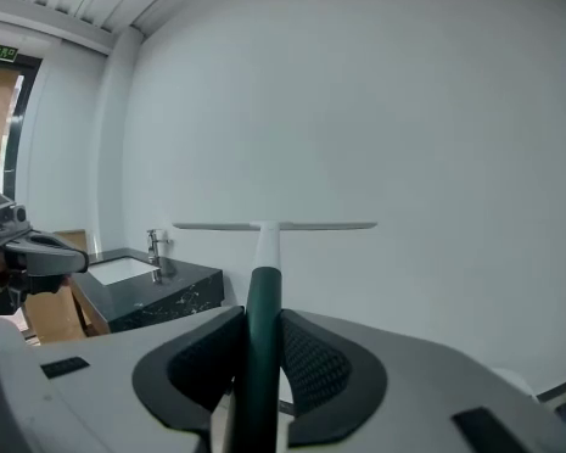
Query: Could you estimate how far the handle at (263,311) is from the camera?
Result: Depth: 10.2 cm.
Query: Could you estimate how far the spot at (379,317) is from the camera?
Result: Depth: 57.5 cm.
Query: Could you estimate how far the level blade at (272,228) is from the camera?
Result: Depth: 15.7 cm.
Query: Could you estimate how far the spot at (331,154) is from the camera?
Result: Depth: 57.5 cm.
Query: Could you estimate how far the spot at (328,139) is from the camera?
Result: Depth: 57.2 cm.
